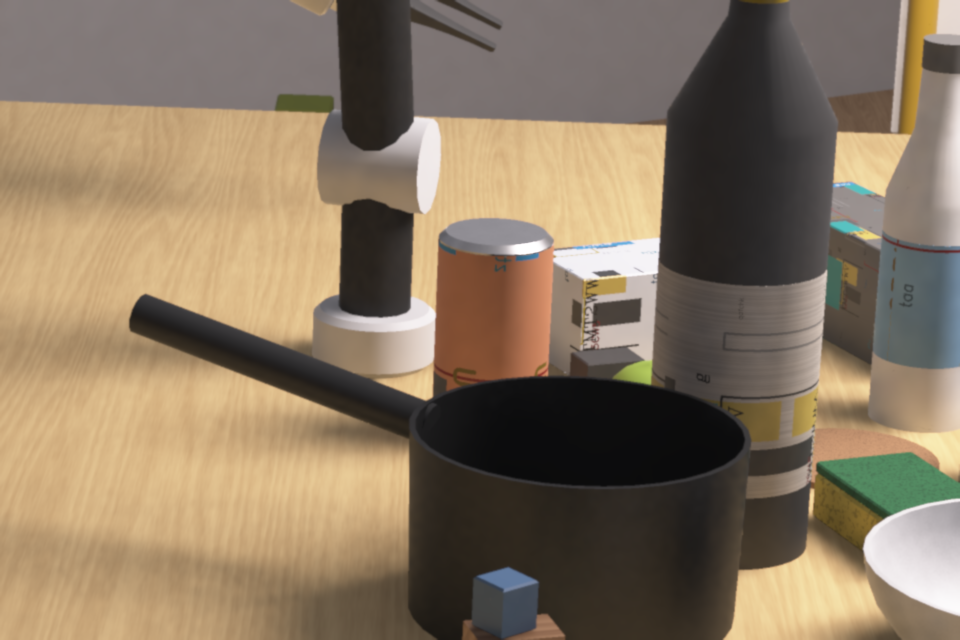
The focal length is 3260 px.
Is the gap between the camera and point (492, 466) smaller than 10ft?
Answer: yes
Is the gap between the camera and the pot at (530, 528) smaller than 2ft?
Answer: no
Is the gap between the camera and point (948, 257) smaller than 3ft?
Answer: no
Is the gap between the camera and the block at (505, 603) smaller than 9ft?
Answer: yes
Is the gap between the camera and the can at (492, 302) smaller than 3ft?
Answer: no
